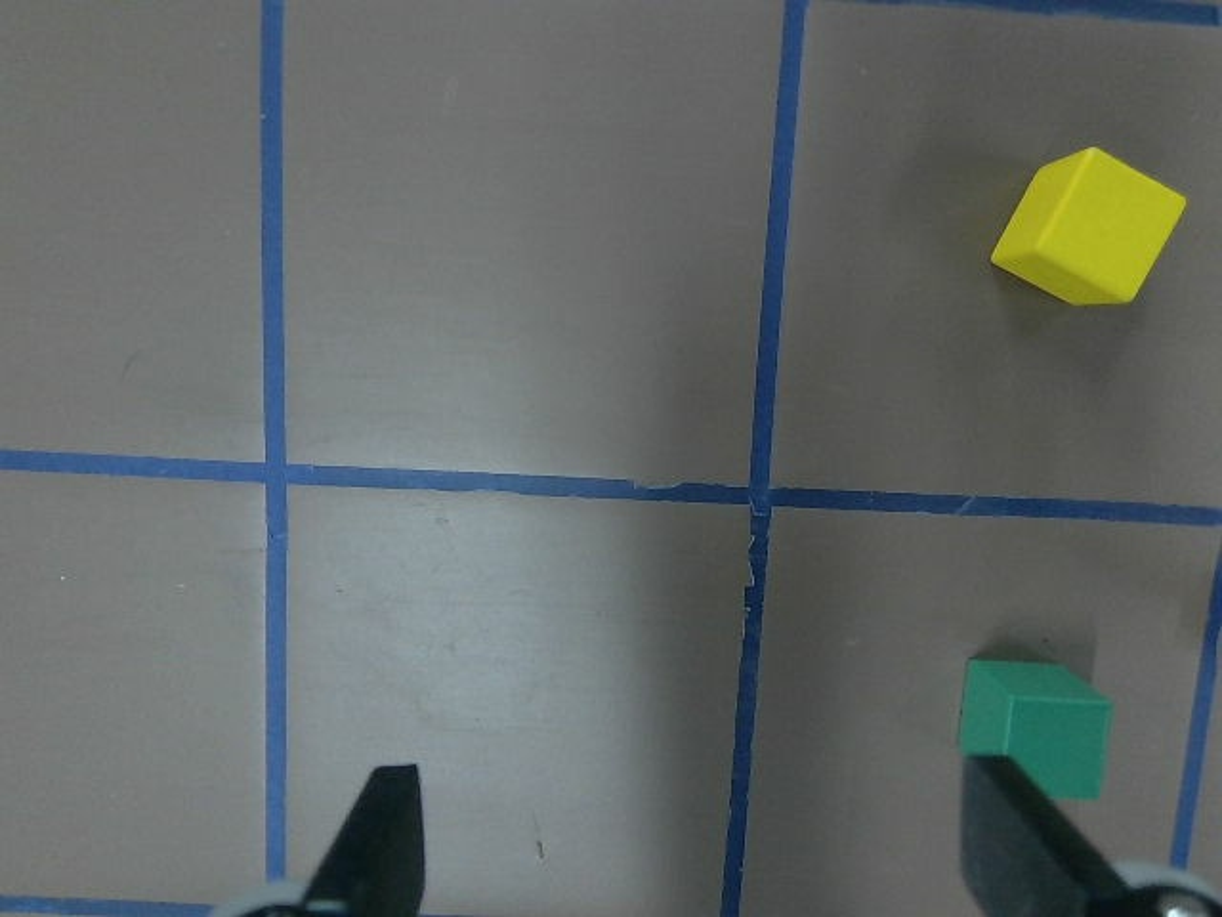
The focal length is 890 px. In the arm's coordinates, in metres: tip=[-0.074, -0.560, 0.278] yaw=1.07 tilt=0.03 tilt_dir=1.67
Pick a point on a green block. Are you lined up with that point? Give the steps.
Green block: pixel (1033, 715)
Spot straight below the gripper: (631, 521)
Error right in the image ≈ 0.184 m
Error up in the image ≈ -0.088 m
Image right, in the arm's axes = (cos(yaw), sin(yaw)) = (cos(1.07), sin(1.07)) = (0.480, 0.877)
Image up, in the arm's axes = (-sin(yaw), cos(yaw)) = (-0.877, 0.480)
Move = error right * image right + error up * image up = 0.184 * (0.480, 0.877) + (-0.088) * (-0.877, 0.480) = (0.165, 0.119) m
New position = tip + move = (-0.074, -0.560) + (0.165, 0.119) = (0.091, -0.441) m
Distance to move = sqrt(0.165^2 + 0.119^2) = 0.203 m
Lined up (within 0.02 m)? 0.203 >= 0.02, so no
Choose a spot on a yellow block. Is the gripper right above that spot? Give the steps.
Yellow block: pixel (1093, 224)
Spot straight below the gripper: (631, 521)
Error right in the image ≈ 0.201 m
Error up in the image ≈ 0.133 m
Image right, in the arm's axes = (cos(yaw), sin(yaw)) = (cos(1.07), sin(1.07)) = (0.480, 0.877)
Image up, in the arm's axes = (-sin(yaw), cos(yaw)) = (-0.877, 0.480)
Move = error right * image right + error up * image up = 0.201 * (0.480, 0.877) + 0.133 * (-0.877, 0.480) = (-0.020, 0.240) m
New position = tip + move = (-0.074, -0.560) + (-0.020, 0.240) = (-0.094, -0.320) m
Distance to move = sqrt((-0.020)^2 + 0.240^2) = 0.241 m
Lined up (within 0.02 m)? 0.241 >= 0.02, so no
